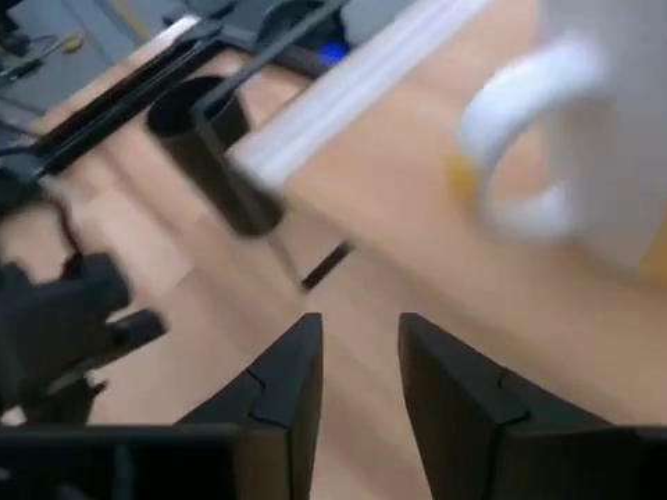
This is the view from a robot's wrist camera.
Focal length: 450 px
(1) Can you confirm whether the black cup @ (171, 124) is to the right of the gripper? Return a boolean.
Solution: false
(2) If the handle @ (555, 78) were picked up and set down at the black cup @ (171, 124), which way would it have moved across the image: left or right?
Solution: left
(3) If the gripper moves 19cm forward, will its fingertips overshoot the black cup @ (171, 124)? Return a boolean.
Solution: false
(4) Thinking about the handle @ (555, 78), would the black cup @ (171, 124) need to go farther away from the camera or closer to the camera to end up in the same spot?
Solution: closer
